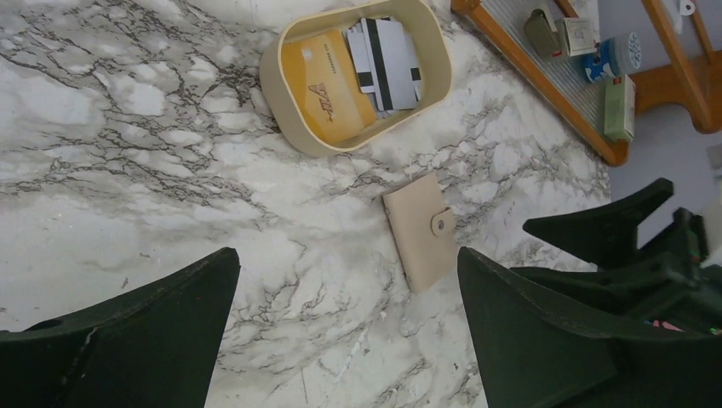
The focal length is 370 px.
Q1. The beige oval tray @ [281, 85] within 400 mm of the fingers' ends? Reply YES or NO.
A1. YES.

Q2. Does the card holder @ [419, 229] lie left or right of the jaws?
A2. Right.

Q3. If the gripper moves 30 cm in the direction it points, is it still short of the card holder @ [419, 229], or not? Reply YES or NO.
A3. NO.

